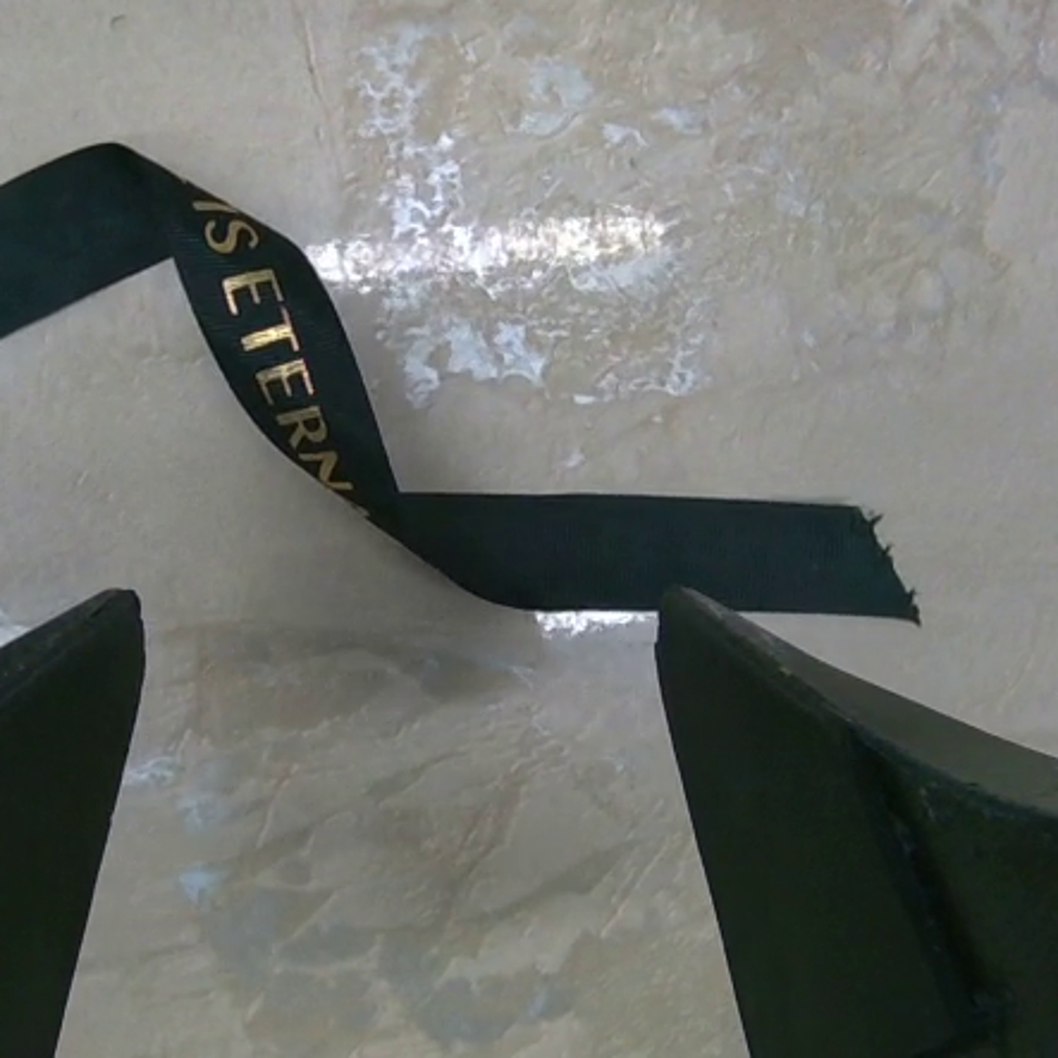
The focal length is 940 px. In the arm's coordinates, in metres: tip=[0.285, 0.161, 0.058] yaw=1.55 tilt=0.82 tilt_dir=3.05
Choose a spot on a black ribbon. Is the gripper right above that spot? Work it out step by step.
Black ribbon: pixel (89, 220)
Where the gripper would land: (385, 572)
Error right in the picture ≈ -0.057 m
Error up in the picture ≈ 0.070 m
Picture right, in the arm's axes = (cos(yaw), sin(yaw)) = (cos(1.55), sin(1.55)) = (0.021, 1.000)
Picture up, in the arm's axes = (-sin(yaw), cos(yaw)) = (-1.000, 0.021)
Move = error right · picture right + error up · picture up = -0.057 · (0.021, 1.000) + 0.070 · (-1.000, 0.021) = (-0.071, -0.056) m
Goal = tip + move = (0.285, 0.161) + (-0.071, -0.056) = (0.214, 0.105) m
Distance to move = √((-0.071)² + (-0.056)²) = 0.090 m
Lined up (within 0.02 m)? 0.090 ≥ 0.02, so no
